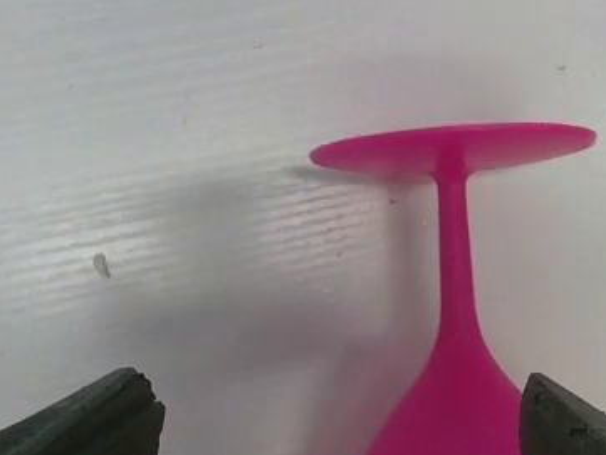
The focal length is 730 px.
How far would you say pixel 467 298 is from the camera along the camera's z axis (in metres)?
0.196

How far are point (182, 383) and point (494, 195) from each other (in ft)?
0.385

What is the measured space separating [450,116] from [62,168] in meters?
0.121

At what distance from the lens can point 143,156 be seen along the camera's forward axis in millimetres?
227

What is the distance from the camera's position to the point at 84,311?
0.224 m

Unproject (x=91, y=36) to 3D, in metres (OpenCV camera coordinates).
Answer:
(-0.062, -0.056, 0.226)

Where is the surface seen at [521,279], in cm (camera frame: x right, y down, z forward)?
(7.3, 1.8, 23.9)

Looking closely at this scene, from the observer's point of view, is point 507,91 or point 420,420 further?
point 507,91

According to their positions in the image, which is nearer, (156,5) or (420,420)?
(420,420)

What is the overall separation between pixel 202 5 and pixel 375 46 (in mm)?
54

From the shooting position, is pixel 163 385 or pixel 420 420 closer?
pixel 420 420

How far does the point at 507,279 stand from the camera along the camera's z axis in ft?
0.783

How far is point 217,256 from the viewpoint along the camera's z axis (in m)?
0.229

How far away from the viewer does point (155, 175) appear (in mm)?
227

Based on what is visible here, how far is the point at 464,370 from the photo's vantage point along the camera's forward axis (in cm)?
18.8

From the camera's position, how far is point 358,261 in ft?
0.765

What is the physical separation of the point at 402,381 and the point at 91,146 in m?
0.121

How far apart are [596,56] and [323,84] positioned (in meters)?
0.094

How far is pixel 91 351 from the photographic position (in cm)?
22.4

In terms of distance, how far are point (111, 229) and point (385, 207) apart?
8.5 cm

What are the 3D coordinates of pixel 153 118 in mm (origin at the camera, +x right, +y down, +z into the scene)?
(-44, -32, 228)
